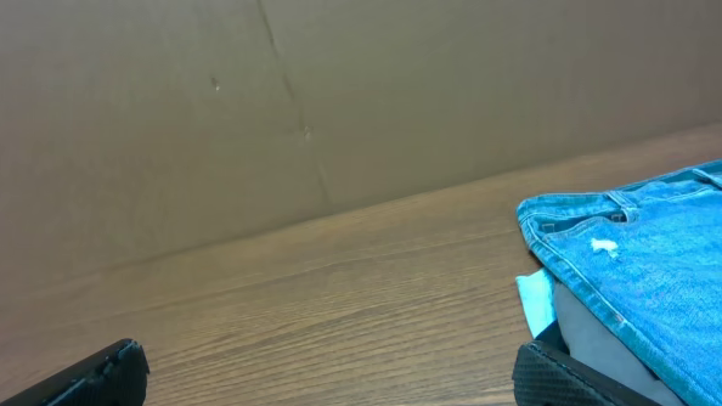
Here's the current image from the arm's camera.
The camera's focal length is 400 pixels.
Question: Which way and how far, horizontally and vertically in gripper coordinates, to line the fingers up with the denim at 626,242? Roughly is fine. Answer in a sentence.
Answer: Go 251 mm right and 86 mm down.

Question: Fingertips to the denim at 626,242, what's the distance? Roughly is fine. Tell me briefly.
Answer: approx 347 mm

